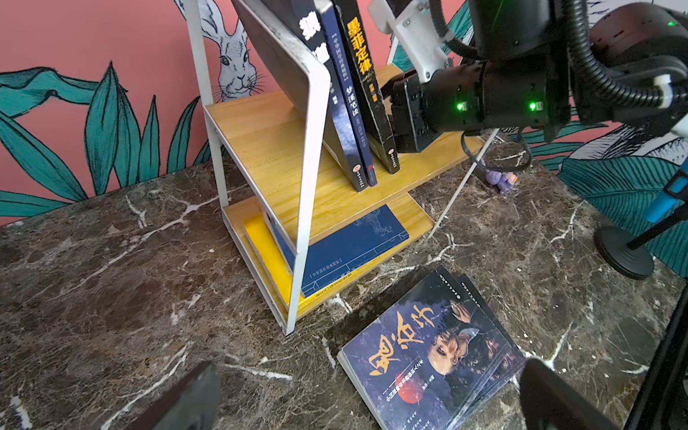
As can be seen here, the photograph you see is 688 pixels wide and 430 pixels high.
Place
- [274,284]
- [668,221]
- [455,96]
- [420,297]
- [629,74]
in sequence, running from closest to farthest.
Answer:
[629,74], [455,96], [274,284], [420,297], [668,221]

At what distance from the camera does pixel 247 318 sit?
0.44 m

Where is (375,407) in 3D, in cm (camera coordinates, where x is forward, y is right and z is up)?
(36.2, 3.8, -20.9)

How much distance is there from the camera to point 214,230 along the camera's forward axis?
505mm

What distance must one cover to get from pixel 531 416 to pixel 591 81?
20.0 centimetres

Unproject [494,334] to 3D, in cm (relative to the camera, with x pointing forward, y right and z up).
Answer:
(44.1, 22.4, -16.5)

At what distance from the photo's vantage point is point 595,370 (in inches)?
18.06

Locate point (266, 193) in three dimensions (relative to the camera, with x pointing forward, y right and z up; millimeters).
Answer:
(295, -72, 20)

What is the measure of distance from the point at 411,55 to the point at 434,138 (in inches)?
3.00

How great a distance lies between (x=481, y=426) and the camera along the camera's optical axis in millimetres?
399

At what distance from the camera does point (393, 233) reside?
0.48m

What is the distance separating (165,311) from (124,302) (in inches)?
2.06

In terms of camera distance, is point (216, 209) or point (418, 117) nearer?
point (418, 117)

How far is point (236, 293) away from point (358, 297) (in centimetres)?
17.7

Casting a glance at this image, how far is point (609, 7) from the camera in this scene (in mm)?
581

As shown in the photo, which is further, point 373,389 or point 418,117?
point 373,389

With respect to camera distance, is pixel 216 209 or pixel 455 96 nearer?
pixel 455 96

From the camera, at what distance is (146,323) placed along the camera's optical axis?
415mm

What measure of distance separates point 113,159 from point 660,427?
2.953 ft

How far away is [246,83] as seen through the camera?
543 millimetres

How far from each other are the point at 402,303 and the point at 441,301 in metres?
0.07

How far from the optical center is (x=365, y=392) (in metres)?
0.37

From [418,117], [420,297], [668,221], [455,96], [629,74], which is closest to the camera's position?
[629,74]
